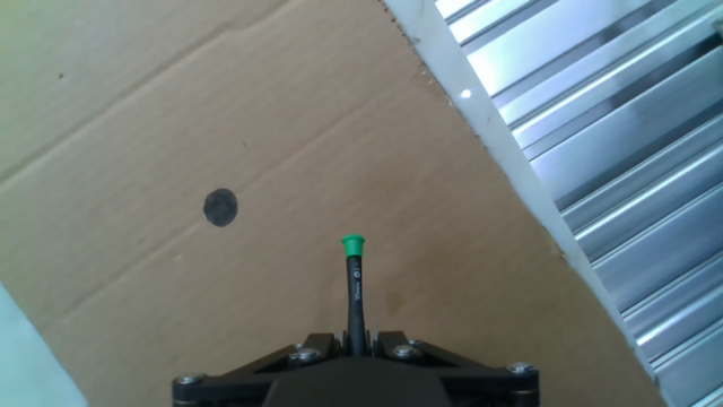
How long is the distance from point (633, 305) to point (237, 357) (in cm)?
25.4

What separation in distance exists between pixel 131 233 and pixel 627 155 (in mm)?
317

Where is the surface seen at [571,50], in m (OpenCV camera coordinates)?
(0.134, -0.096, 0.333)

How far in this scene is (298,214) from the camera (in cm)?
31.5

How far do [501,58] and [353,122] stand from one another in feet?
0.346

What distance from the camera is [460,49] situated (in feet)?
1.073

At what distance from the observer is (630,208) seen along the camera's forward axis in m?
0.334

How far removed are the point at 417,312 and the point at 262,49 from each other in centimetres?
18.9

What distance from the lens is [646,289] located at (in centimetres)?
33.3

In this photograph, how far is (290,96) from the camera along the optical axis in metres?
0.316

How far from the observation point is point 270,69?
0.315 meters

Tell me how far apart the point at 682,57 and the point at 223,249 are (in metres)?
0.322

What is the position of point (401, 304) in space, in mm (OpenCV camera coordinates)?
(23, 66, 316)

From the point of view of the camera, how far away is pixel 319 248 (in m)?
0.315

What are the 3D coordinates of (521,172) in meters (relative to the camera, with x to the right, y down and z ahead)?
(0.100, -0.017, 0.327)

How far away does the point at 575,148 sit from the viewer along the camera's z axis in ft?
1.091

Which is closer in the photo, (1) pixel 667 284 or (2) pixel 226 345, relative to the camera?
(2) pixel 226 345

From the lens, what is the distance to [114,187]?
1.019 ft

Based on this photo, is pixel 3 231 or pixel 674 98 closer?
pixel 3 231

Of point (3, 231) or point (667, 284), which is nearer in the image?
point (3, 231)

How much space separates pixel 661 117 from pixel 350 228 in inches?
8.51
